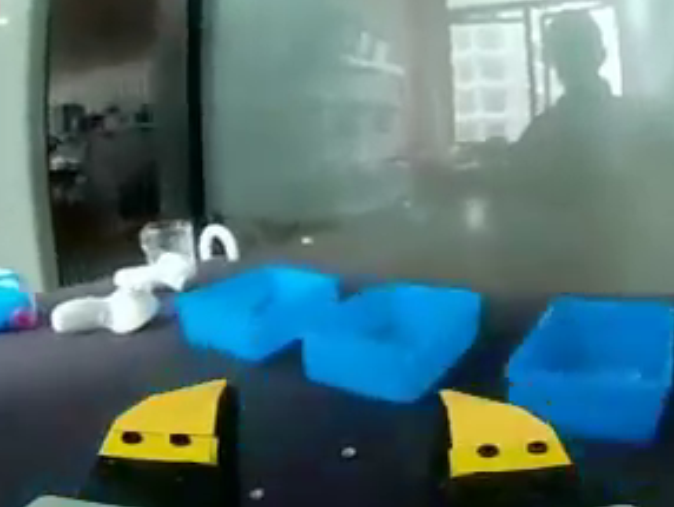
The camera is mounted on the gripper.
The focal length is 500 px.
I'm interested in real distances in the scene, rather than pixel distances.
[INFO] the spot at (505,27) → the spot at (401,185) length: 28.1 cm.
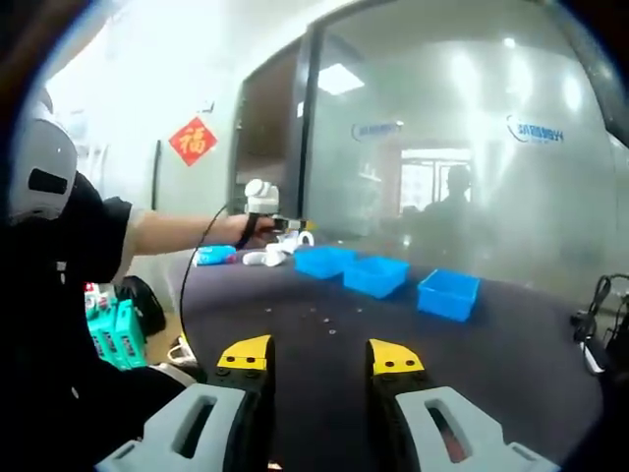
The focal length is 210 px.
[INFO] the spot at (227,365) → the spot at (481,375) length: 28.8 cm.
